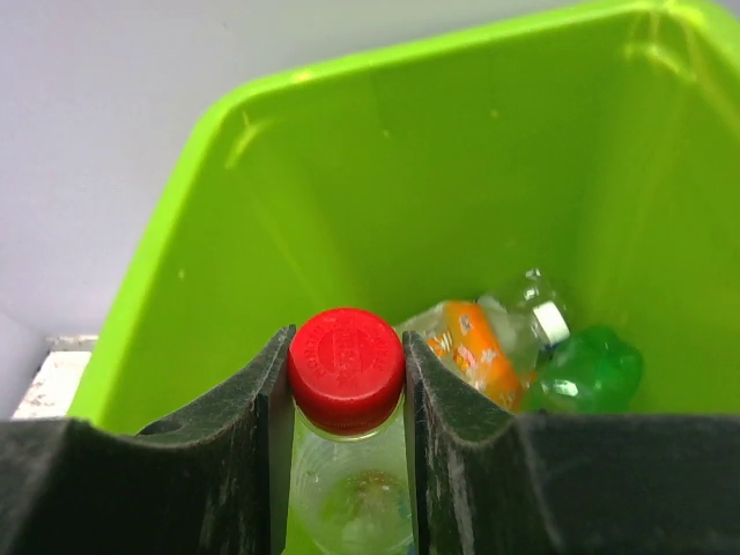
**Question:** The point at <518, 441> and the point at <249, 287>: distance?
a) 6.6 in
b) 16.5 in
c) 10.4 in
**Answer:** c) 10.4 in

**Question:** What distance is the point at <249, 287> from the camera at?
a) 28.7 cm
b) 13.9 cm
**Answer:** a) 28.7 cm

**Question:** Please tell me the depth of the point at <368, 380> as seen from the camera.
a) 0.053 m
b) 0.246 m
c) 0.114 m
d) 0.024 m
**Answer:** c) 0.114 m

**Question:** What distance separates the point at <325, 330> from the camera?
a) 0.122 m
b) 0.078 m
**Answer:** a) 0.122 m

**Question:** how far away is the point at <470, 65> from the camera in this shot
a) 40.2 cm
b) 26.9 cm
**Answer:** b) 26.9 cm

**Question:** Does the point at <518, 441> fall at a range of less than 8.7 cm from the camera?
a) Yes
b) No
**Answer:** a) Yes

